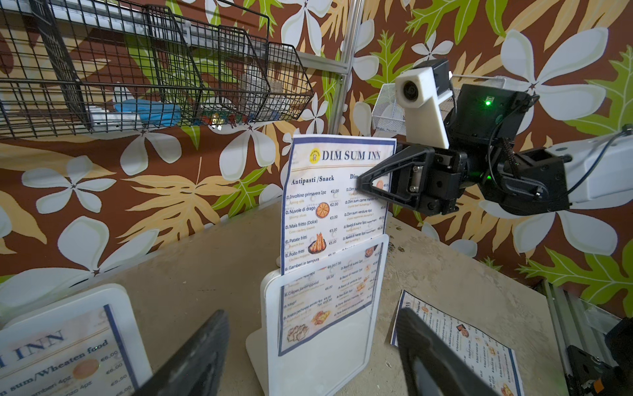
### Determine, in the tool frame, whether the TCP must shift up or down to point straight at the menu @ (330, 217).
down

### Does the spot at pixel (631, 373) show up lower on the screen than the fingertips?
yes

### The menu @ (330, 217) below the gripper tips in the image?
no

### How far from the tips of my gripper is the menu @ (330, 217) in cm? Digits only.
12.2

